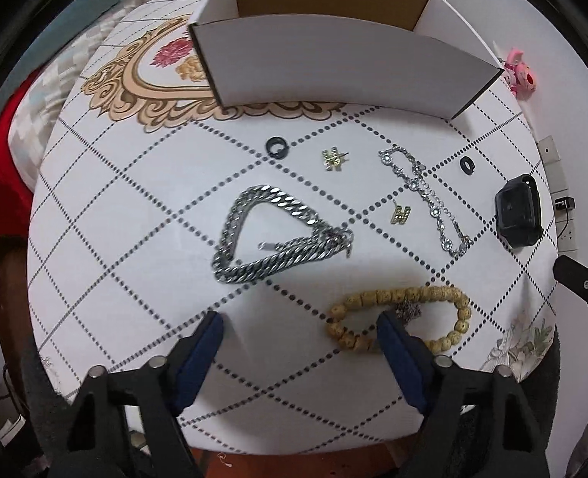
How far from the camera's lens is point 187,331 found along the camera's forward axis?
11.7 cm

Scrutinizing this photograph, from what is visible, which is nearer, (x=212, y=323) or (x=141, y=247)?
(x=212, y=323)

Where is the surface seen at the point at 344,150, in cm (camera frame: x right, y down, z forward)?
(3.0, -5.3, 13.3)

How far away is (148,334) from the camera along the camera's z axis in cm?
11.6

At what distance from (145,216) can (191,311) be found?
0.065 metres

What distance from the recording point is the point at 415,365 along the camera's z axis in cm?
6.4

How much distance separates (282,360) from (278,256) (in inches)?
2.27

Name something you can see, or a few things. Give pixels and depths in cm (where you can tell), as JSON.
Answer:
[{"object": "wooden bead bracelet", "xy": [405, 315]}, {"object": "open white cardboard box", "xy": [336, 62], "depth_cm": 10.0}, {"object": "thick silver chain", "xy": [274, 238]}, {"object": "black fitness band", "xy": [520, 211]}, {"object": "thin crystal bracelet", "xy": [428, 196]}]

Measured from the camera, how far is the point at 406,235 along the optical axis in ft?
0.417

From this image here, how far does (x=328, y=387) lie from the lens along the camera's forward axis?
4.52 inches

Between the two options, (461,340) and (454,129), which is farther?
(454,129)

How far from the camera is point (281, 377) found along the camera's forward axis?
11.5 cm

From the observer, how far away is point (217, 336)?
0.329ft

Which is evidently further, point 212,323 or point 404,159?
point 404,159

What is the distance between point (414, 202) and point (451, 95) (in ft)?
0.279

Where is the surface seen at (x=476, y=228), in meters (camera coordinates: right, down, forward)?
(0.128, -0.009, 0.129)

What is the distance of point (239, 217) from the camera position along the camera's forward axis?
0.414 feet

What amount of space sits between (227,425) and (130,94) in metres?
0.264
